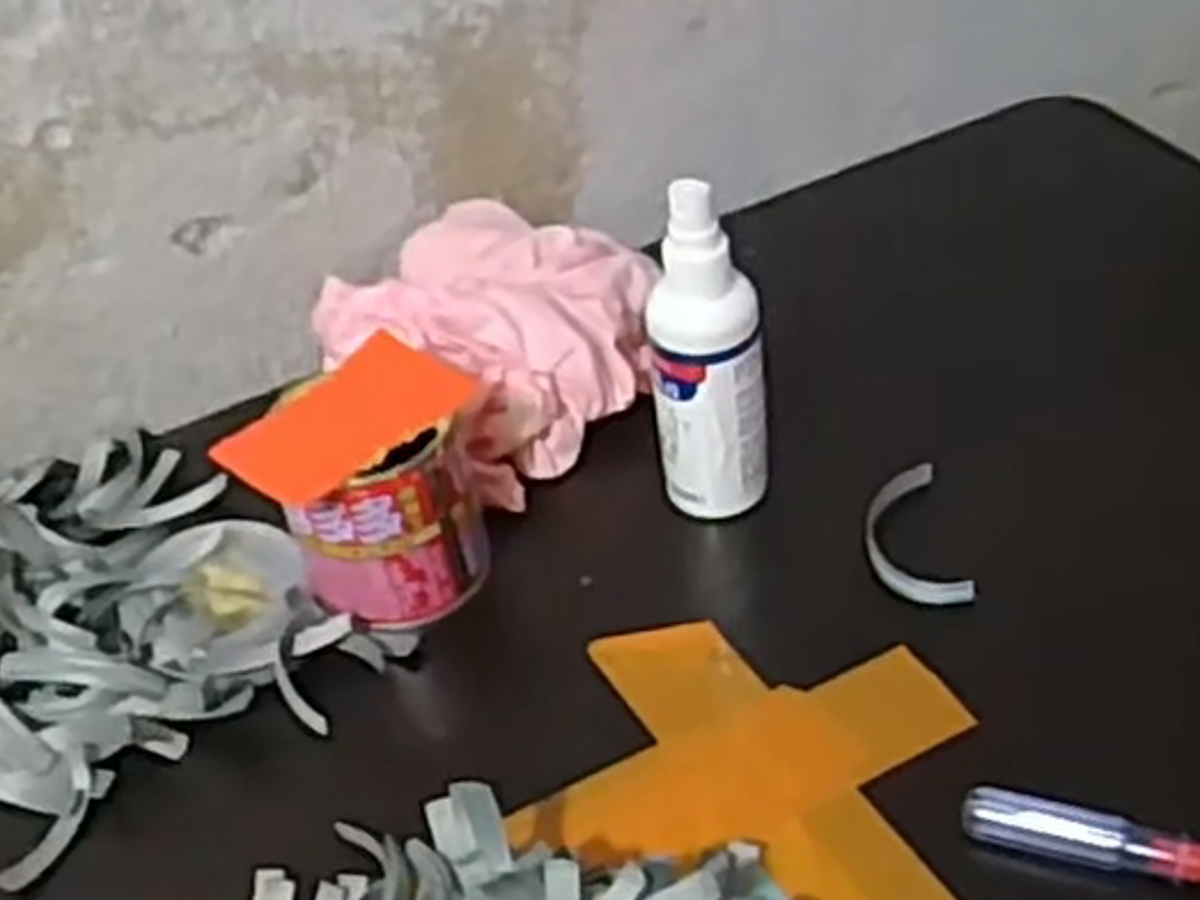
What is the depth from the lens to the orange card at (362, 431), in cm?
51.0
